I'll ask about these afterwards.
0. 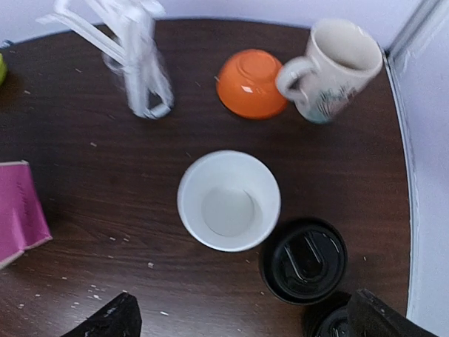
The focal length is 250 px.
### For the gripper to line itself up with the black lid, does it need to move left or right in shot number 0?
Right.

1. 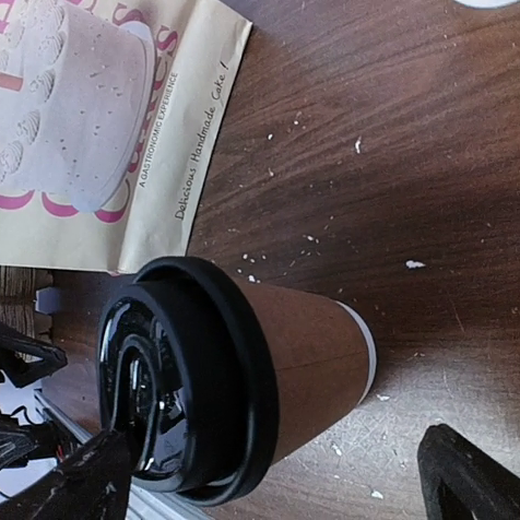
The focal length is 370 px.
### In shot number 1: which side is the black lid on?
Left.

